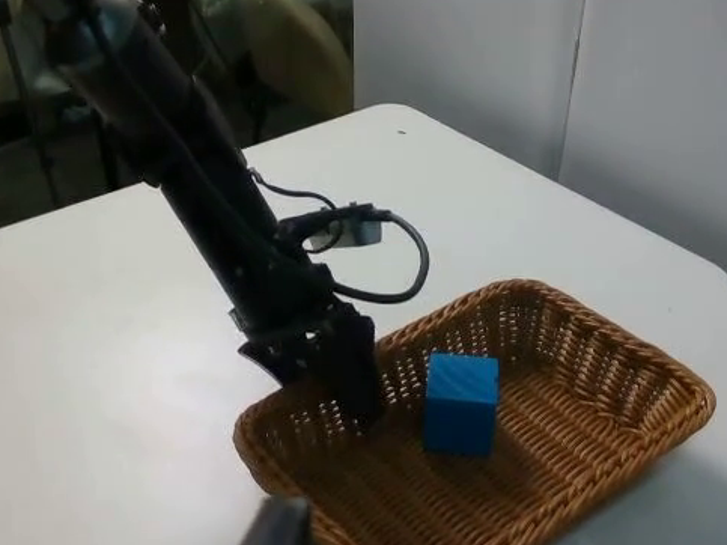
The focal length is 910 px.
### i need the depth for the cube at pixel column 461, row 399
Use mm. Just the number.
628

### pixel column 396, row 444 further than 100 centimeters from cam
No

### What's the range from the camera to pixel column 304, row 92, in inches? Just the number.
88.2

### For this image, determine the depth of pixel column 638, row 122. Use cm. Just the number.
97.5

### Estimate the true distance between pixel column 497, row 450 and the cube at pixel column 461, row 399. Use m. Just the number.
0.064

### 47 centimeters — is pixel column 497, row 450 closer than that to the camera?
No

